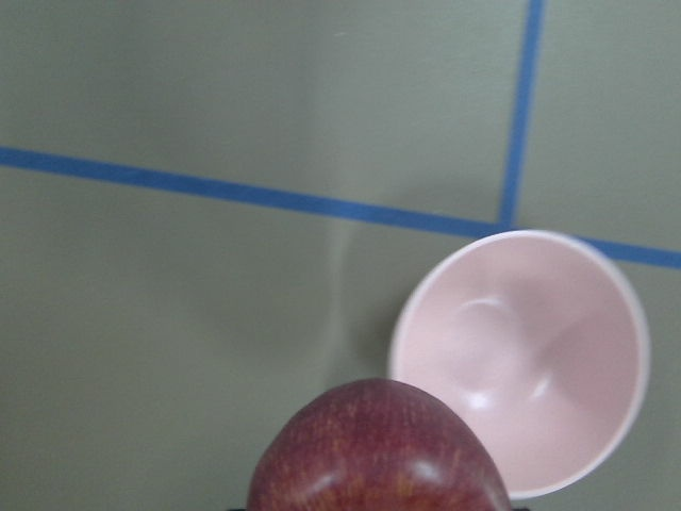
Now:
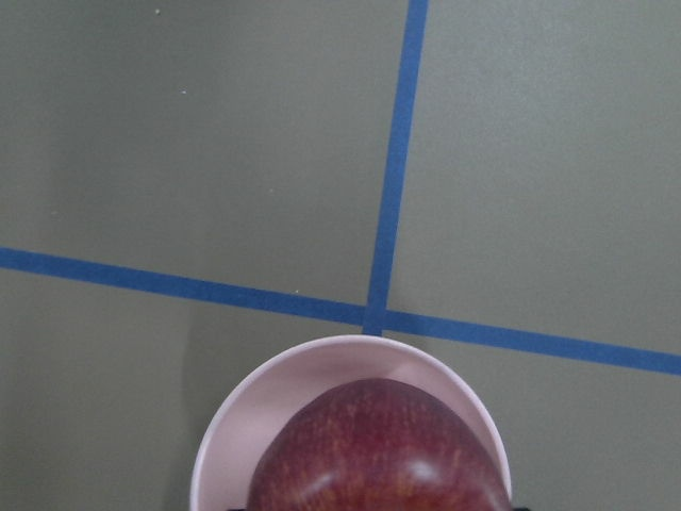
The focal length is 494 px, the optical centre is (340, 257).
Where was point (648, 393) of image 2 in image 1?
out of view
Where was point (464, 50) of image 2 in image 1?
out of view
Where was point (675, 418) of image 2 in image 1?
out of view
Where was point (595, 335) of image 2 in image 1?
out of view
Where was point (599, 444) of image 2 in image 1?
out of view
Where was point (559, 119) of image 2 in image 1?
out of view
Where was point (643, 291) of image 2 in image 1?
out of view
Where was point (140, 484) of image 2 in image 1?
[350, 364]
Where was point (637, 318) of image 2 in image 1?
out of view
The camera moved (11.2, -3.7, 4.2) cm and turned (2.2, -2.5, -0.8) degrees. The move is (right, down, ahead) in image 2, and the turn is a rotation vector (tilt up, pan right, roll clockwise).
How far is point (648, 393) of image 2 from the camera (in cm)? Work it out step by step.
In image 1: out of view, so can't triangulate
Depth by eye ≈ 24.4 cm
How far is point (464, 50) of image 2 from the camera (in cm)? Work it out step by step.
In image 1: out of view, so can't triangulate
Depth by eye ≈ 24.8 cm
